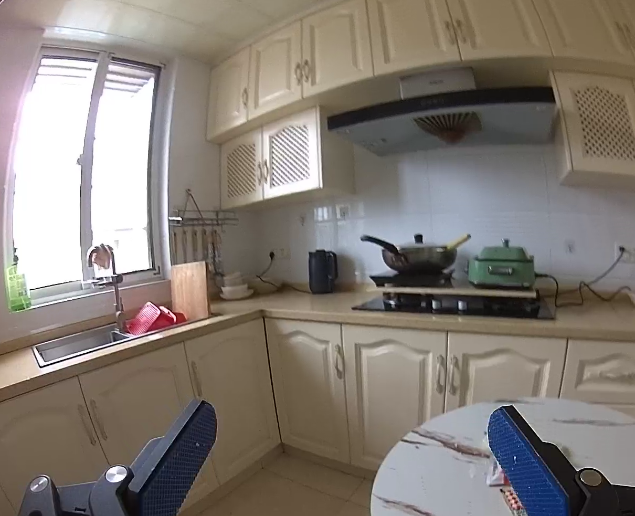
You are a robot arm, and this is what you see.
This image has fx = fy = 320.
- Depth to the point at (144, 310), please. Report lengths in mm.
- Estimated at 1353 millimetres.
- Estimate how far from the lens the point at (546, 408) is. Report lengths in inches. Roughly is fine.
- About 17 inches.
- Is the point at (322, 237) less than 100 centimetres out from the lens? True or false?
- False.
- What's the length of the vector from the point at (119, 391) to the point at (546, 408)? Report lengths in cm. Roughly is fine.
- They're about 117 centimetres apart.
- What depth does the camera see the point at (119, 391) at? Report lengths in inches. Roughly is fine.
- The point at (119, 391) sits about 36 inches away.
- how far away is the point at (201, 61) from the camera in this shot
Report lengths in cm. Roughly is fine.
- The camera is 199 centimetres from the point at (201, 61).
